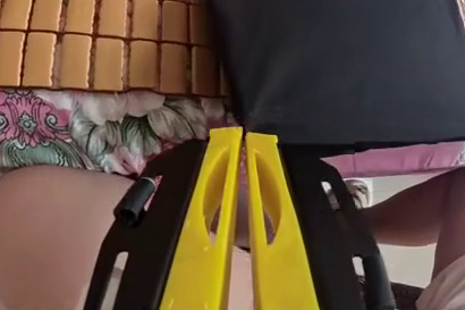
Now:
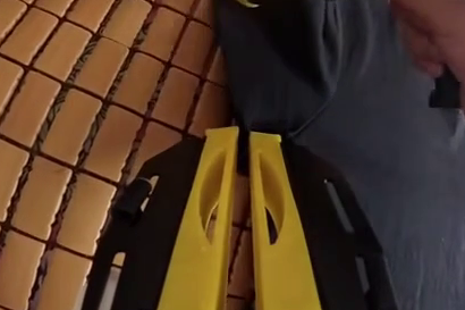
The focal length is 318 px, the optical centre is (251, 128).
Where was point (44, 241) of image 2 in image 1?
out of view
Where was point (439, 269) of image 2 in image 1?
out of view
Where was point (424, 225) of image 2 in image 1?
out of view
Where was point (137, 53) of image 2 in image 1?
out of view
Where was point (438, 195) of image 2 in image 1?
out of view
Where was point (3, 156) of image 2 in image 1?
out of view
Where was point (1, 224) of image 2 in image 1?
out of view
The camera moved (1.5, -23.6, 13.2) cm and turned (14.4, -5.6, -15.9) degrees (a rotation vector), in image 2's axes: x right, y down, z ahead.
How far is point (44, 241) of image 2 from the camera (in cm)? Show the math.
In image 1: out of view, so can't triangulate
Depth ~ 12.3 cm
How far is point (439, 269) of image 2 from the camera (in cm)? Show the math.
In image 1: out of view, so can't triangulate
Depth ~ 23.6 cm
